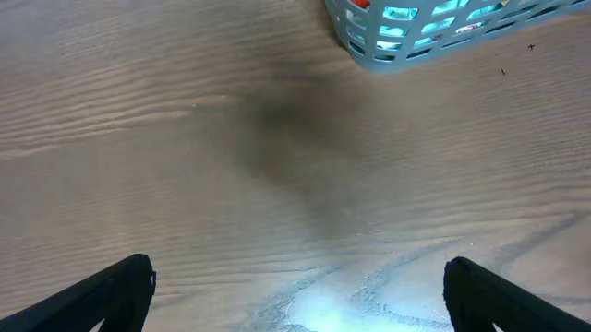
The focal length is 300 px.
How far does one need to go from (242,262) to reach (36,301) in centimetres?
22.2

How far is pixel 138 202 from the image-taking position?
0.314m

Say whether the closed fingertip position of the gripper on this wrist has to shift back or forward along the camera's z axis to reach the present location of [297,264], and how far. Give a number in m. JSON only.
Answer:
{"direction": "forward", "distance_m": 0.192}

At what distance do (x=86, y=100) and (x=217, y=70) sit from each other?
0.157 meters

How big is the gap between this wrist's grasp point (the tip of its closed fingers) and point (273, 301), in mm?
212

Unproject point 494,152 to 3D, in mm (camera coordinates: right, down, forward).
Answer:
(189, -13, 285)

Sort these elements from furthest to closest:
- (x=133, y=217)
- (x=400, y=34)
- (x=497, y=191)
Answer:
(x=133, y=217) → (x=497, y=191) → (x=400, y=34)

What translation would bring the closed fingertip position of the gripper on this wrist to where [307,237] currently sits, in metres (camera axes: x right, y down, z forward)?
(0.012, 0.035, 0.195)

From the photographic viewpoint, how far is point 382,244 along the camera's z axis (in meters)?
0.282

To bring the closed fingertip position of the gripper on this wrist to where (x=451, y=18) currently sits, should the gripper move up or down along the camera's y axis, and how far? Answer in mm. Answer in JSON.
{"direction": "up", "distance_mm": 136}

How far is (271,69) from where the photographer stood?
0.323m

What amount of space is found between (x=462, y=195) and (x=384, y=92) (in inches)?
4.93

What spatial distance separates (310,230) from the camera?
29.1cm

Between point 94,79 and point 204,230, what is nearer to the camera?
point 204,230

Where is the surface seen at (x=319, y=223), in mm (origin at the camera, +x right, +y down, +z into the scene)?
(22, 56, 291)

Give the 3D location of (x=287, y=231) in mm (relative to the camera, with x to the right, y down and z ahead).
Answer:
(-9, 64, 293)

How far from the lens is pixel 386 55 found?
25.9cm

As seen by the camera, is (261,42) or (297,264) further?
(261,42)

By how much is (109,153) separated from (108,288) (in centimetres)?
30.0

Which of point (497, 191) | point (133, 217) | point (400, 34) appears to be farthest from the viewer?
point (133, 217)

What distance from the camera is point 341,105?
0.308 meters

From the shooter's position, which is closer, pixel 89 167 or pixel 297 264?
pixel 297 264

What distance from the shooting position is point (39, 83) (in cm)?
35.0

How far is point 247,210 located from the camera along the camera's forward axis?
30.1 centimetres

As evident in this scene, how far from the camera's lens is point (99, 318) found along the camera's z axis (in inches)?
2.86

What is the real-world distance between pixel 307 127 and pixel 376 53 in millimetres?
97

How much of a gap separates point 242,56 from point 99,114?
0.573 feet
